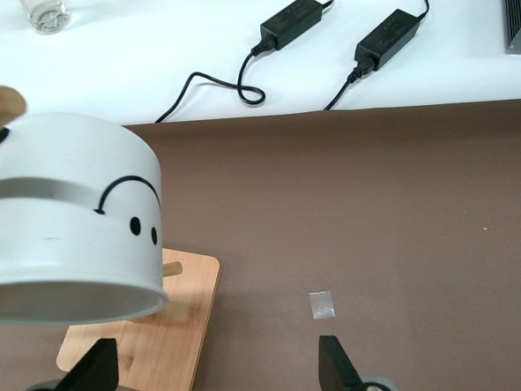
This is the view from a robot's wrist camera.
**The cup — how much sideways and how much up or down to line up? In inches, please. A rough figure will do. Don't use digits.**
two inches to the left and two inches up

